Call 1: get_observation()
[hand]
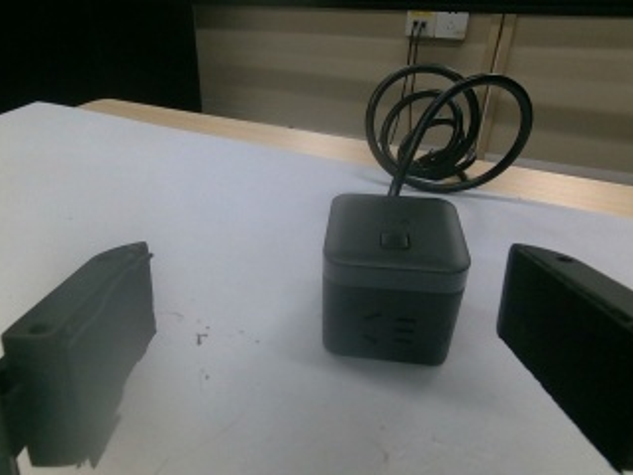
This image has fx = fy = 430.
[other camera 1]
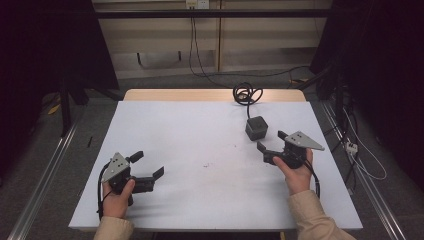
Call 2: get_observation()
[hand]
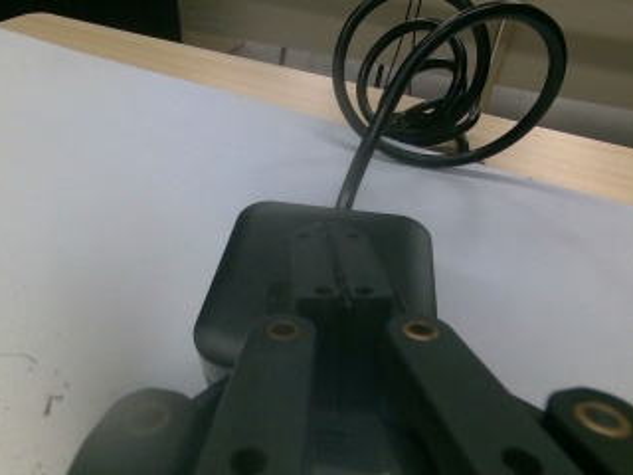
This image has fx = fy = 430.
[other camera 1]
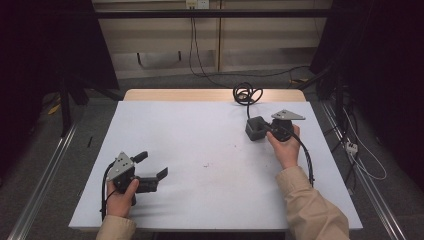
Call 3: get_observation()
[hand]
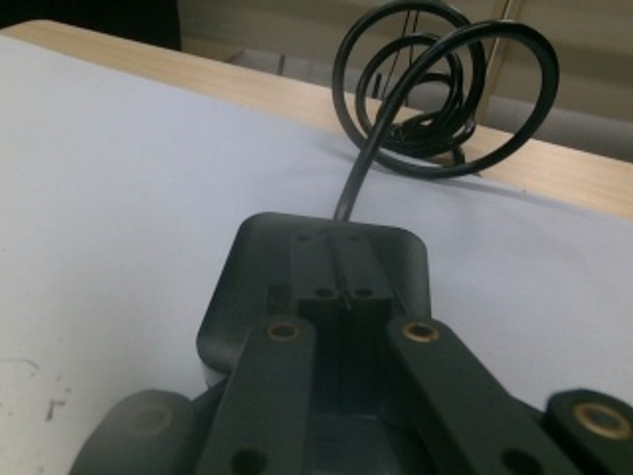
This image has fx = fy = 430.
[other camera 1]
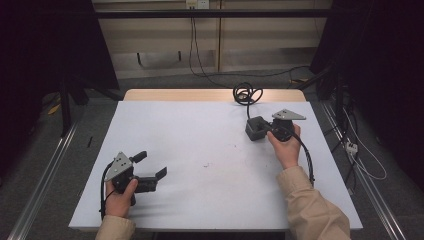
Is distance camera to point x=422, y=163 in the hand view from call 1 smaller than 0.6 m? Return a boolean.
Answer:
true
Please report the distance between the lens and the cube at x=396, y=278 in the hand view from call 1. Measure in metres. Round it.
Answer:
0.17 m
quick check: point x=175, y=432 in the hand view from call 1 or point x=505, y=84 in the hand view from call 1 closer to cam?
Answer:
point x=175, y=432 in the hand view from call 1
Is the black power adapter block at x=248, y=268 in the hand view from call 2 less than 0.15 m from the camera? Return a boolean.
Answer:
true
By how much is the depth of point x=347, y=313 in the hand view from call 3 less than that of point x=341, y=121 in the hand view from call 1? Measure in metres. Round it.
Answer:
1.46 m
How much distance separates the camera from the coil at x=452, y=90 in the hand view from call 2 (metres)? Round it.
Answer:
0.26 m
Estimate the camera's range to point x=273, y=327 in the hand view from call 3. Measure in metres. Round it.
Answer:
0.08 m
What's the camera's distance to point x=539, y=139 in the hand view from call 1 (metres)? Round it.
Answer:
1.32 m
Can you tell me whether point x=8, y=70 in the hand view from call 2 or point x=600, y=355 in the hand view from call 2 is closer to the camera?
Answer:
point x=600, y=355 in the hand view from call 2
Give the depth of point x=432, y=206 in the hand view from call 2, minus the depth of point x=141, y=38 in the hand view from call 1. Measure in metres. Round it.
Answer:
-0.83 m
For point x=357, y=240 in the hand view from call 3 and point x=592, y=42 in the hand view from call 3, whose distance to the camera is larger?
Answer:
point x=592, y=42 in the hand view from call 3
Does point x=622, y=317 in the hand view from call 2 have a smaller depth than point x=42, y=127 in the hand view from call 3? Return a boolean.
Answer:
true
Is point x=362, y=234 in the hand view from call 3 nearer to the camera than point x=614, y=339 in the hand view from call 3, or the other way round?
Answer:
point x=362, y=234 in the hand view from call 3
